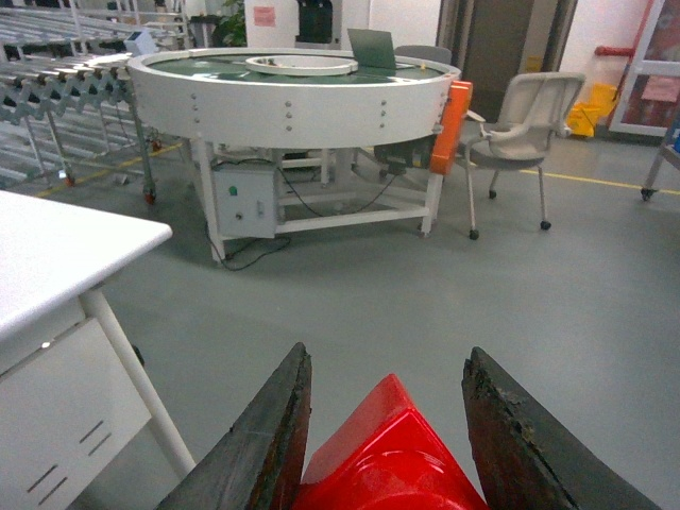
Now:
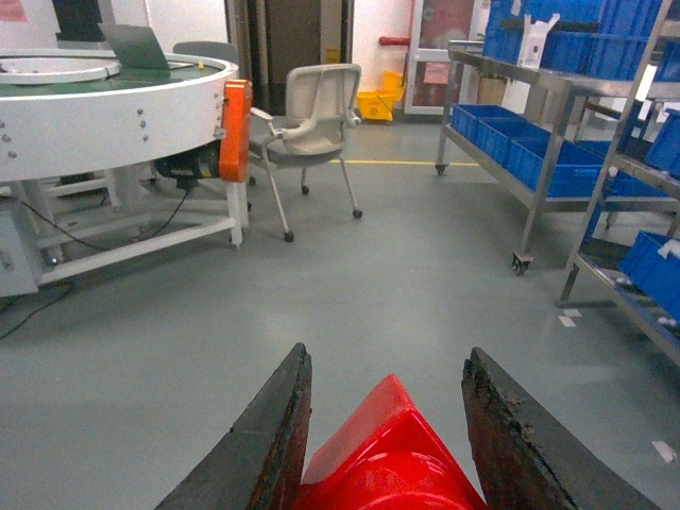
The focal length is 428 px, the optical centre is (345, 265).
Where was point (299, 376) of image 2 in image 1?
on the gripper
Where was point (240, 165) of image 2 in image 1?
[449, 160]
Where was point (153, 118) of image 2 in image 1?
[390, 109]
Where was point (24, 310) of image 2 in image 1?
[257, 251]
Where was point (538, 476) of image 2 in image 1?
on the gripper
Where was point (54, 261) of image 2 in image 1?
[282, 218]
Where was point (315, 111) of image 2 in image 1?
[528, 117]
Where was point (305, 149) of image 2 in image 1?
[509, 153]
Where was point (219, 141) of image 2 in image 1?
[435, 136]
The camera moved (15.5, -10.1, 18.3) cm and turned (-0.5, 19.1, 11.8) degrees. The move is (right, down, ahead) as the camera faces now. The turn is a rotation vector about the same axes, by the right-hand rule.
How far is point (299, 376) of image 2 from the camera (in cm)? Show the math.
In image 1: it moves with the camera, so can't triangulate
Depth ≈ 8.1 cm
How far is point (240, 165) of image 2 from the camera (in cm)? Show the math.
In image 1: (449, 160)
Lens distortion: small
Corrected for the turn = (449, 160) rotated by (0.5, -19.1, -11.8) degrees = (282, 154)
Disparity in x = 282 - 240 = 42 px
Pixels from centre = 282 - 345 = -63 px
Depth = (focal length * move right - pixels from centre * move ahead) / disparity = (428 * 15.5 - (-63) * 18.3) / 42 = (6634 - (-1152.9)) / 42 = 7786.9 / 42 = 185.4 cm
